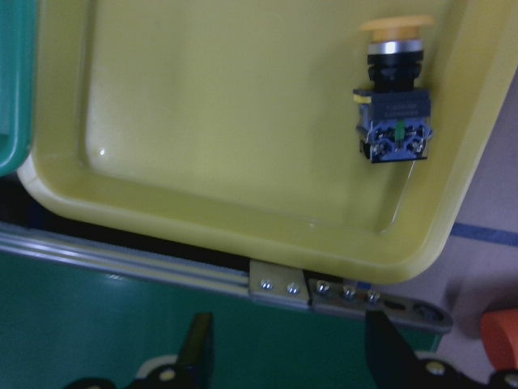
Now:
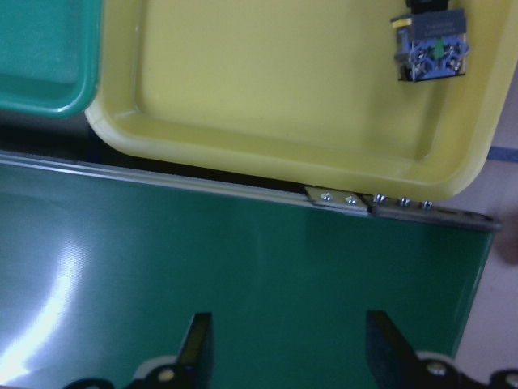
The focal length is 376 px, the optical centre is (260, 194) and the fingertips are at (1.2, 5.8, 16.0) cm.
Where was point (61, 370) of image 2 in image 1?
out of view
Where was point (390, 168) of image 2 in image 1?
[344, 245]
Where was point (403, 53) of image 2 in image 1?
[364, 127]
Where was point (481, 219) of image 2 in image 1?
[431, 316]
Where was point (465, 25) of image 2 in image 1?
[430, 108]
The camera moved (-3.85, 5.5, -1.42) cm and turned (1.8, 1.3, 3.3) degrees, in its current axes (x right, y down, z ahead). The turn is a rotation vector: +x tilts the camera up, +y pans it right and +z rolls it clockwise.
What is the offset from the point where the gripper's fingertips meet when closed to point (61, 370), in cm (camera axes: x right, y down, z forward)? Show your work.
In image 1: out of view, so can't triangulate
Estimated depth ~ 24.2 cm
Right of the camera = (x - centre x) * depth / focal length = (61 - 260) * 24.2 / 376 = -12.8 cm
Down from the camera = (y - centre y) * depth / focal length = (370 - 194) * 24.2 / 376 = 11.3 cm
From the fingertips = (right, down, depth) - fingertips = (-12.8, 11.3, 24.2) - (1.2, 5.8, 16.0) = (-14.0, 5.5, 8.2) cm
Between the fingers? no
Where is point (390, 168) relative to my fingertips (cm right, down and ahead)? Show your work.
In image 1: (344, 245)
Lens distortion: small
With the camera's turn undone = (344, 245) rotated by (-1.8, -1.3, -3.3) degrees = (339, 252)
Shift in y = 252 - 168 = 84 px
Pixels from centre = 252 - 194 = 58 px
Depth = (focal length * move down - pixels from centre * move ahead) / shift = (376 * 5.5 - 58 * (-1.42)) / 84 = (2068 - (-82.36)) / 84 = 2150.36 / 84 = 25.6 cm
Right of the camera = (x - centre x) * depth / focal length = (390 - 260) * 25.6 / 376 = 8.9 cm
Down from the camera = (y - centre y) * depth / focal length = (168 - 194) * 25.6 / 376 = -1.8 cm
From the fingertips = (right, down, depth) - fingertips = (8.9, -1.8, 25.6) - (1.2, 5.8, 16.0) = (7.7, -7.6, 9.6) cm
Between the fingers? no
